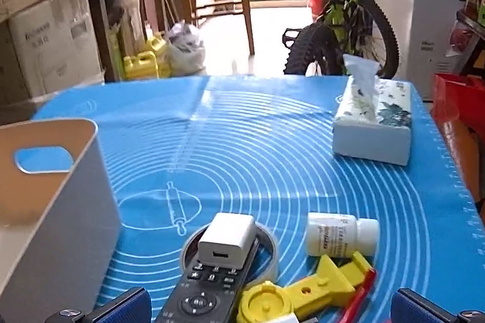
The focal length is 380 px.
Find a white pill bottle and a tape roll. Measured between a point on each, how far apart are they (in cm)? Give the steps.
White pill bottle: at (332, 234), depth: about 30.3 cm
Tape roll: at (266, 236), depth: about 32.8 cm
Offset in the image plane: about 5.5 cm
Depth offset = 32.8 - 30.3 = 2.5 cm
Distance = sqrt(offset in the image plane^2 + depth offset^2) = sqrt(5.5^2 + 2.5^2) = 6.0 cm
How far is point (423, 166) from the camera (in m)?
0.420
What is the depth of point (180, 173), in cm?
42.7
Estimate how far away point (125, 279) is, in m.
0.315
